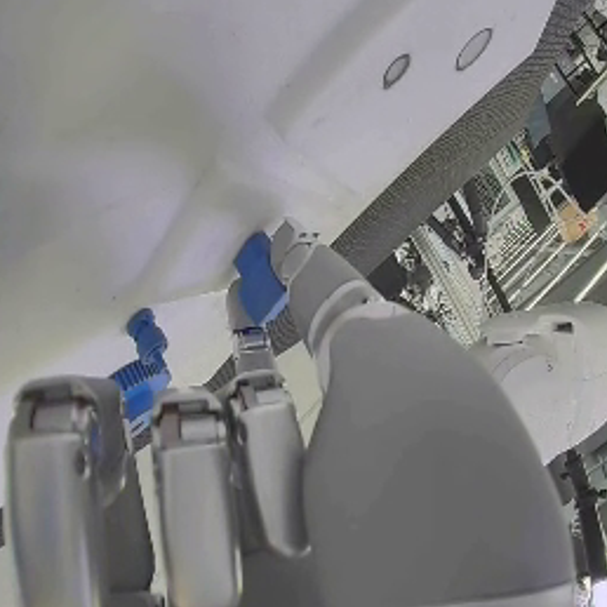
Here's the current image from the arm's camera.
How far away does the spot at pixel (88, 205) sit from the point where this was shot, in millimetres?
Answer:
Around 69 mm
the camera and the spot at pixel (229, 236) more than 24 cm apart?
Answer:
No
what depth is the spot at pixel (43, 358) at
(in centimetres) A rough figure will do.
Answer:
Around 9 cm
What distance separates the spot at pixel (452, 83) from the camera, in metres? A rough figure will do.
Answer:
Around 0.14 m
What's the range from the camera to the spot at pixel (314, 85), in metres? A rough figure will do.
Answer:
Around 0.09 m
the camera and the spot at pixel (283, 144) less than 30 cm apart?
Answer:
Yes
